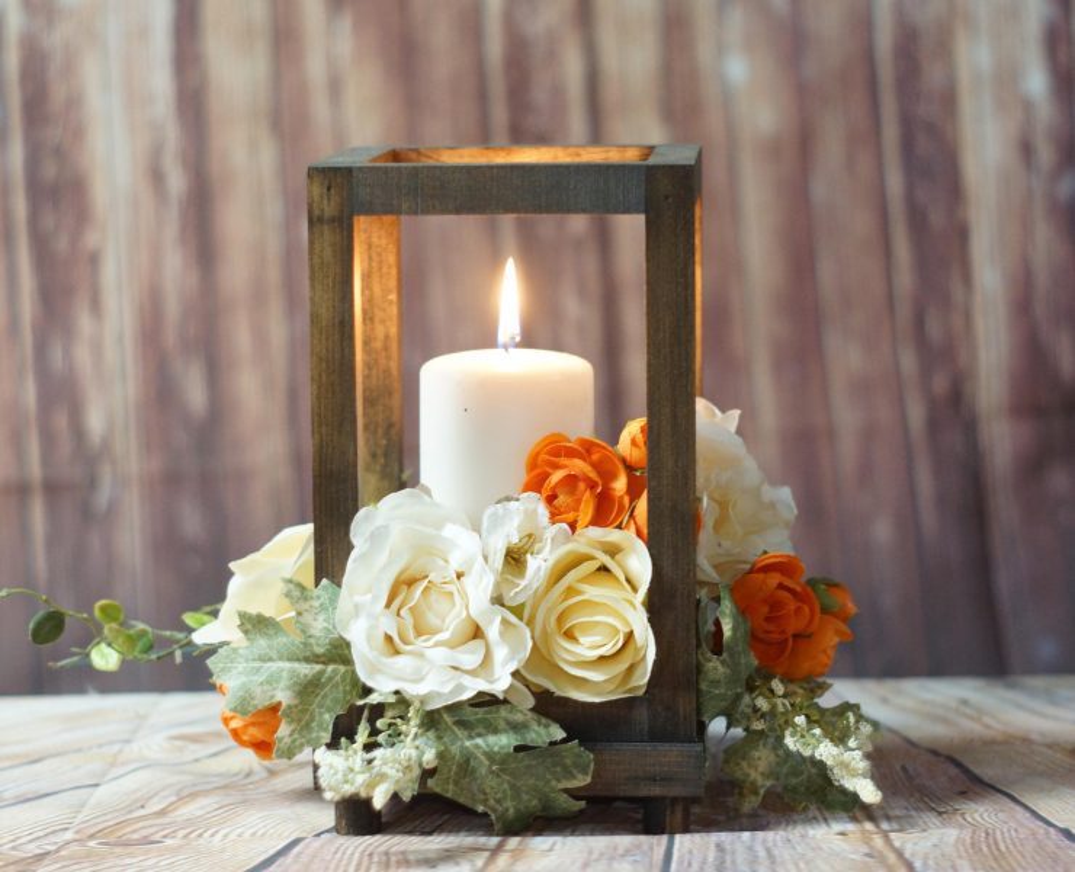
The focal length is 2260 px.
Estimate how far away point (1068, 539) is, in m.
1.232
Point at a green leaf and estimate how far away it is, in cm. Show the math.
Position in the image: (292, 669)
Edges: (286, 759), (297, 583)
Size in the image = sqrt((297 - 286)^2 + (759 - 583)^2) = 176 px
Physical size: about 7.3 cm
Depth = focal length * physical size / size in the image = 2260 * 7.3 / 176 = 93.7 cm
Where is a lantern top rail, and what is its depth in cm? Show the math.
Position in the image: (507, 178)
Edges: (310, 172), (699, 175)
Size in the image = sqrt((699 - 310)^2 + (175 - 172)^2) = 389 px
Physical size: about 16.0 cm
Depth = focal length * physical size / size in the image = 2260 * 16.0 / 389 = 93.0 cm
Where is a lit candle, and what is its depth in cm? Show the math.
Position in the image: (497, 412)
Edges: (433, 496), (541, 350)
Size in the image = sqrt((541 - 433)^2 + (496 - 350)^2) = 182 px
Physical size: about 7.9 cm
Depth = focal length * physical size / size in the image = 2260 * 7.9 / 182 = 98.1 cm
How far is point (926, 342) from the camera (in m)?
1.220
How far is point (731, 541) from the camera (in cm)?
100.4
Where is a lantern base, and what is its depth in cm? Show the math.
Position in the image: (609, 779)
Edges: (336, 817), (705, 770)
Size in the image = sqrt((705 - 336)^2 + (817 - 770)^2) = 372 px
Physical size: about 15.5 cm
Depth = focal length * physical size / size in the image = 2260 * 15.5 / 372 = 94.2 cm
